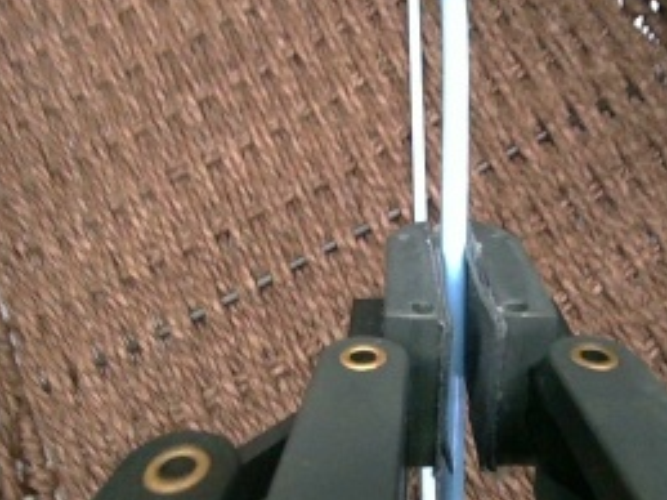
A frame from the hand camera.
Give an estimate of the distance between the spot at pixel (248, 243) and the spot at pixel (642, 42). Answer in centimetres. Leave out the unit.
16.0
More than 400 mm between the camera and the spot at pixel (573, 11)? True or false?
False.
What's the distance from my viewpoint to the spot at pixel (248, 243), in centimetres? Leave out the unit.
19.7
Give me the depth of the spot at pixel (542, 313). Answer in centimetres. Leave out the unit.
7.5
